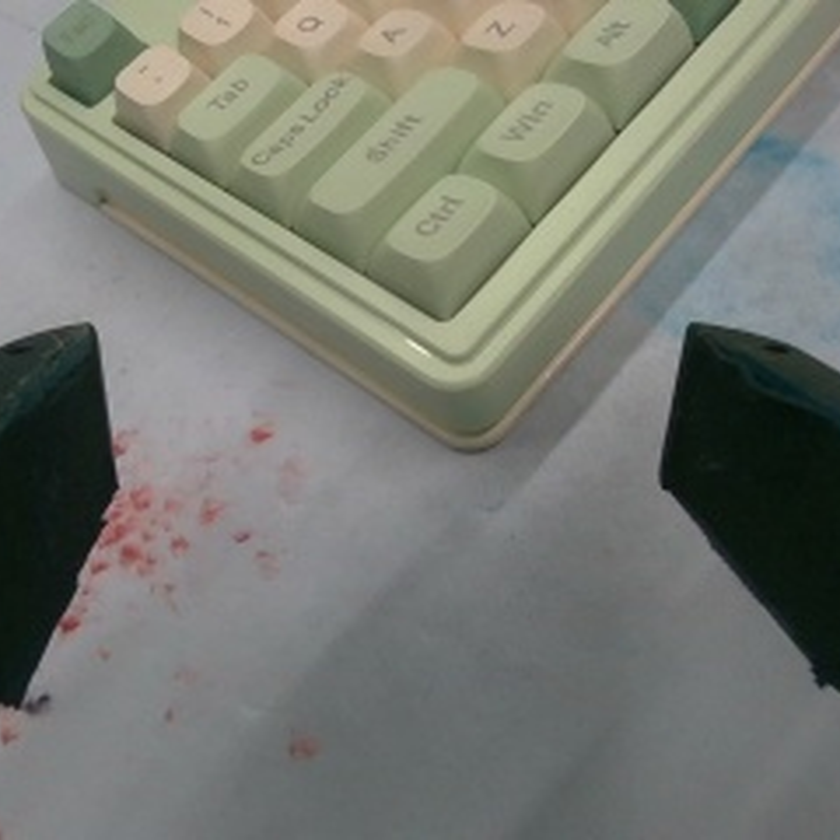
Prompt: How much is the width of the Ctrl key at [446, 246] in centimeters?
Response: 2.2

